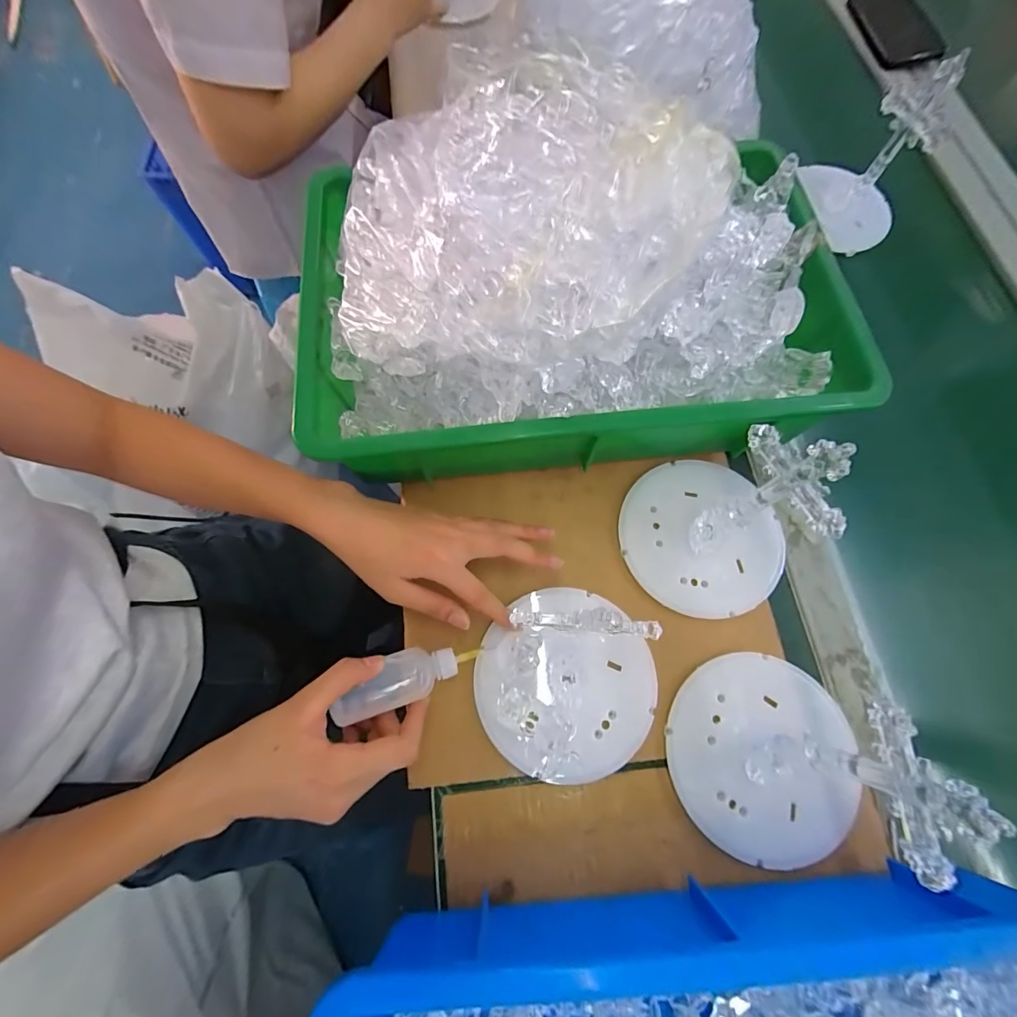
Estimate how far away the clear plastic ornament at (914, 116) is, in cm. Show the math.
Edges: (968, 49), (866, 182)
Physical size ≈ 16.6 cm
Apparent size = √((968 - 866)² + (182 - 49)²) = 168 px
Focal length ≈ 430 px
Distance from the camera = focal length × physical size / apparent size = 430 × 16.6 / 168 = 42.5 cm
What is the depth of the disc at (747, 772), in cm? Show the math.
Edges: (764, 655), (764, 869)
Physical size ≈ 15.0 cm
Apparent size = 869 - 655 = 214 px
Distance from the camera = focal length × physical size / apparent size = 430 × 15.0 / 214 = 30.1 cm
